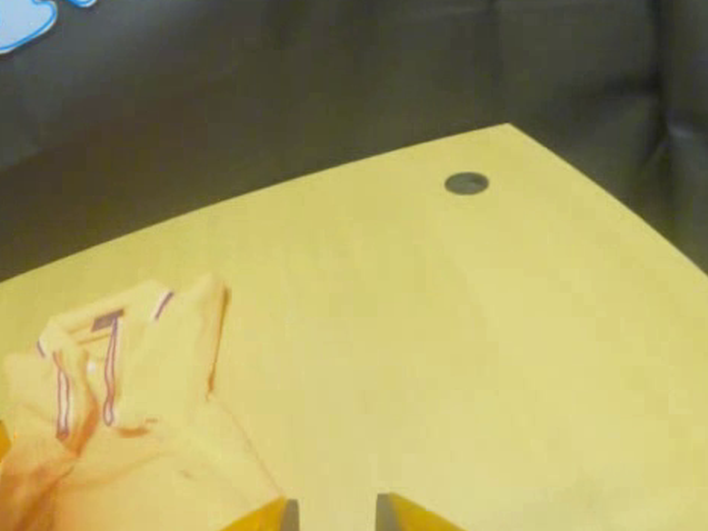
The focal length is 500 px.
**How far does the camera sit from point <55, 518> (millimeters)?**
285 millimeters

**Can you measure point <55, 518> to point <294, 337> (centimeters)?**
28.1 centimeters

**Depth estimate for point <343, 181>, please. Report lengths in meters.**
0.675 meters

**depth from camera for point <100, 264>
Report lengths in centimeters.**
64.2 centimeters

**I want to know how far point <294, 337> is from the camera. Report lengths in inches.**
16.9 inches

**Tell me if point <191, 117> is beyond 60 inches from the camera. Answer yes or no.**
no

